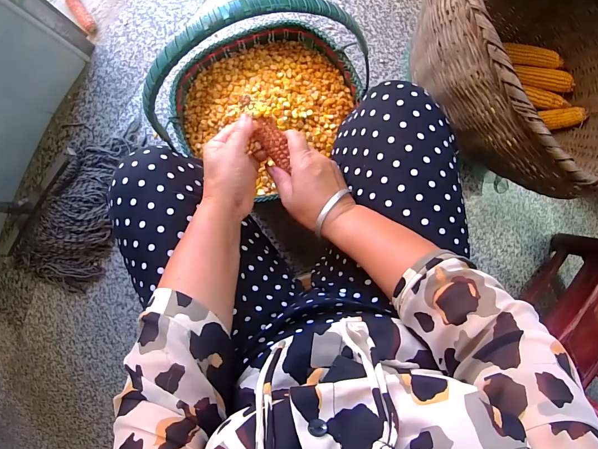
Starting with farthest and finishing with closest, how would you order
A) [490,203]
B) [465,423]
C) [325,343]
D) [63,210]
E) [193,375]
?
[490,203], [63,210], [325,343], [193,375], [465,423]

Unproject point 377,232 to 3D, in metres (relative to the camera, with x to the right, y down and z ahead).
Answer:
(0.079, 0.008, 0.344)

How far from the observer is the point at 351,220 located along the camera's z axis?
35.6 centimetres

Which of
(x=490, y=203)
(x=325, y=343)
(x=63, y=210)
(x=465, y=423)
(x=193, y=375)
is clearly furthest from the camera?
(x=490, y=203)

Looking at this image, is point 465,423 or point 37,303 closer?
point 465,423

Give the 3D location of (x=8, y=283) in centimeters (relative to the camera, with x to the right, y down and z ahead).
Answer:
(-81.5, 16.9, 69.9)

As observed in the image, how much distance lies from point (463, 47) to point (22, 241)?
3.253 ft

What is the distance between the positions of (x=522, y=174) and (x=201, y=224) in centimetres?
45.2

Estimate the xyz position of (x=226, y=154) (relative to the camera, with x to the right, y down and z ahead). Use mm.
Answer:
(-73, -71, 337)

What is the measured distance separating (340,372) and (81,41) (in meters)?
0.88

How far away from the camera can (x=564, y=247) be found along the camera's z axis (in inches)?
28.99

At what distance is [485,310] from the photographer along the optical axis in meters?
0.25

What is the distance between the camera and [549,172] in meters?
0.39

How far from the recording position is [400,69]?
0.73 meters

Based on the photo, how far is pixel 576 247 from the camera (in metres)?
0.69

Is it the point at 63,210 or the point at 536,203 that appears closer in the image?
the point at 63,210

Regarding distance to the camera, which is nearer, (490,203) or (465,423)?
(465,423)

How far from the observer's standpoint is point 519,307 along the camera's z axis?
240mm

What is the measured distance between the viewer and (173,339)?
26.1 centimetres

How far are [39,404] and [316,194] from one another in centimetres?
105.9

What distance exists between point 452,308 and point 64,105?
36.14 inches

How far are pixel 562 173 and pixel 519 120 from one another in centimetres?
10.2

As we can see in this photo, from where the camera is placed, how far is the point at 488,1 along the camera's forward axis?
60.9 cm
